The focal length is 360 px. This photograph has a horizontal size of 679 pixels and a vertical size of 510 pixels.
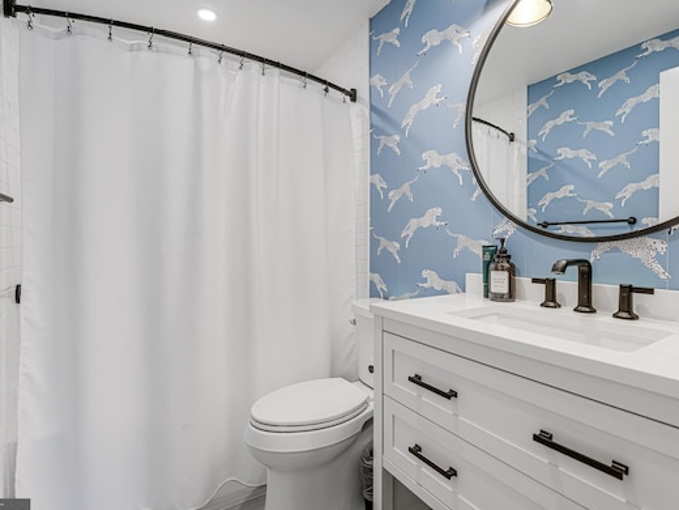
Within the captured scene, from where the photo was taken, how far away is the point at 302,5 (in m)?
1.84

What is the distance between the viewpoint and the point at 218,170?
165 centimetres

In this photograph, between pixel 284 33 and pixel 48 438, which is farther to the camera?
pixel 284 33

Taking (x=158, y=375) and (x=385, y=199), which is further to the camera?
(x=385, y=199)

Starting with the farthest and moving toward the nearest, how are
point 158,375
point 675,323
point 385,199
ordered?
point 385,199, point 158,375, point 675,323

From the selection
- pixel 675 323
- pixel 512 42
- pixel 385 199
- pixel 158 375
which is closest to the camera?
pixel 675 323

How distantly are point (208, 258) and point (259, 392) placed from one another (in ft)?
2.22

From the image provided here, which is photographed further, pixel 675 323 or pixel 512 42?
pixel 512 42

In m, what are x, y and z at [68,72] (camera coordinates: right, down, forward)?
(-1.02, -0.69, 1.40)

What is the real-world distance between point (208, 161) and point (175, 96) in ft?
0.97

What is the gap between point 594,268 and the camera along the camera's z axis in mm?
1059

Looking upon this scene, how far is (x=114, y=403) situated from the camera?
1474 millimetres

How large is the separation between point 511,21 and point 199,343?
177 cm

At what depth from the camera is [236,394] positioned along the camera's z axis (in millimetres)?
1697

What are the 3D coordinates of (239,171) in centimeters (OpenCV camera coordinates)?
(-46, -39, 170)

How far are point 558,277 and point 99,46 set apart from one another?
1.90m

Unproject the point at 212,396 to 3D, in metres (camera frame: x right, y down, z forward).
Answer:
(-0.56, 0.63, 1.63)

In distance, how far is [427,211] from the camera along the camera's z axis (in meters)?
1.64

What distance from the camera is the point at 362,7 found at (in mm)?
1864

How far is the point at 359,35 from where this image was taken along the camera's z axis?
2.06m

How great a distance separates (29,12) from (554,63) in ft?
6.04

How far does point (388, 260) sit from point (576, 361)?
4.17 feet

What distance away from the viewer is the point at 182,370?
1578 mm
